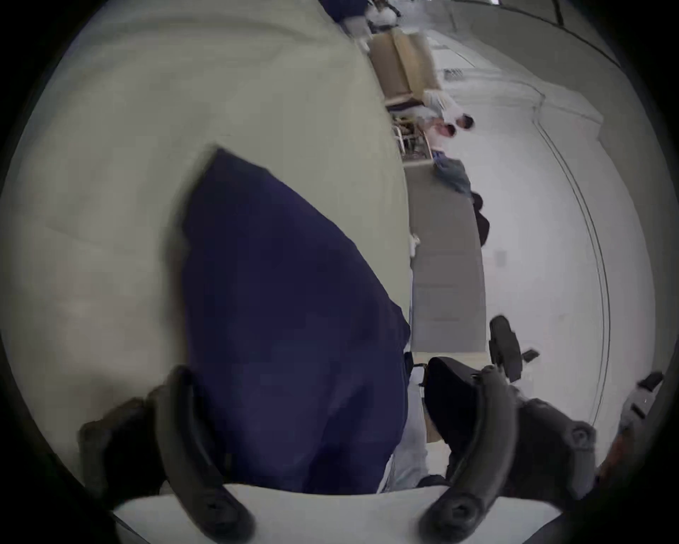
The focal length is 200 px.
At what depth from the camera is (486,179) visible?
208.6 centimetres

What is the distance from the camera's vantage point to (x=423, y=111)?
2.08 meters

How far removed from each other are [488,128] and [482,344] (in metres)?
3.68

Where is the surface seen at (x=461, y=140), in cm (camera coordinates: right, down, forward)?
(196.2, -213.9, 240.0)

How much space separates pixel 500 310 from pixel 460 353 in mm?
1660

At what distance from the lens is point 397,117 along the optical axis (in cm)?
231.8

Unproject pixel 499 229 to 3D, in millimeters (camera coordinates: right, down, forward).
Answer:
(1940, -527, 1917)

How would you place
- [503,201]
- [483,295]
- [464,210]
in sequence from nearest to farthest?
[483,295]
[464,210]
[503,201]

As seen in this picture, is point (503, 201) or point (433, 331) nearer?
point (433, 331)

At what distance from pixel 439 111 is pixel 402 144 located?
975 mm

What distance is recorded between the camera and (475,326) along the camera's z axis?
2.556ft

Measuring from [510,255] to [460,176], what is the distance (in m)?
1.68

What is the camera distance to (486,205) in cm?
203.2

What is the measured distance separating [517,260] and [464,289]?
180.1 centimetres

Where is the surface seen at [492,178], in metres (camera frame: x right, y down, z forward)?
(2.108, -1.299, 2.049)

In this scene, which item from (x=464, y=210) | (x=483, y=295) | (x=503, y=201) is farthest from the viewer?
(x=503, y=201)

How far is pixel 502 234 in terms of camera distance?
6.212 feet

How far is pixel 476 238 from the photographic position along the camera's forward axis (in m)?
0.86

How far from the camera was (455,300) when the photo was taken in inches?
33.38

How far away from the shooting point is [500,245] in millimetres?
1888

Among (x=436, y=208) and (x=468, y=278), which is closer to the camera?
(x=468, y=278)

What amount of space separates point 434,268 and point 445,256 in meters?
0.08

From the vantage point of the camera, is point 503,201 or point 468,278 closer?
point 468,278
